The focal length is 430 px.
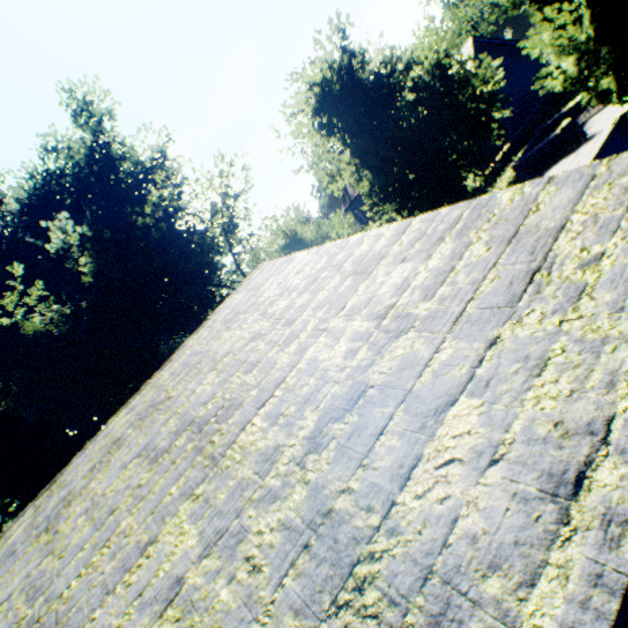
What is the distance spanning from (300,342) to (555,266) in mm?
2528

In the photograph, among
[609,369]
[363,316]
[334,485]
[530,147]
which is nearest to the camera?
[609,369]

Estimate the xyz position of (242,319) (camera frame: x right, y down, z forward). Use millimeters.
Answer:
(-1099, 87, 6708)

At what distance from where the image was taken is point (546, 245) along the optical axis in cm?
288

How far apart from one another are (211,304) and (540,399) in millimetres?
38656

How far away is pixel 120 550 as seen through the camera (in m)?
3.73

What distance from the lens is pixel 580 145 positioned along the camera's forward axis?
59.5ft

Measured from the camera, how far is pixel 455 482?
1.98 metres

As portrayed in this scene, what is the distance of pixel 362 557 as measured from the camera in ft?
6.65

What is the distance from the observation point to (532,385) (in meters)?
2.10

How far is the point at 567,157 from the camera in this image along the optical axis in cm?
1832

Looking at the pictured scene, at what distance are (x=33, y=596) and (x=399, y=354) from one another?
14.1 ft

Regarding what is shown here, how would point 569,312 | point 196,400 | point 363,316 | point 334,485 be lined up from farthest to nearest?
1. point 196,400
2. point 363,316
3. point 334,485
4. point 569,312

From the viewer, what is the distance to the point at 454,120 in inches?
469

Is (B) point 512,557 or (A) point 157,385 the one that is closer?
(B) point 512,557

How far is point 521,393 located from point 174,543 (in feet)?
8.84

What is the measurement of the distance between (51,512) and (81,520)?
4.54ft

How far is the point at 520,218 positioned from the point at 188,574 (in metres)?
3.51

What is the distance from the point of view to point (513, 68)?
1330 inches

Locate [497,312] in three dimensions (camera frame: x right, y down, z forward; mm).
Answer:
(1159, -7, 2692)

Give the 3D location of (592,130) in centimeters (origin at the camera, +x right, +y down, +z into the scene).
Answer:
(1192, -785, 1827)

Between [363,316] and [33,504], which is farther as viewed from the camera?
[33,504]

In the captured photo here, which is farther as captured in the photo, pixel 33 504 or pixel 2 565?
pixel 33 504
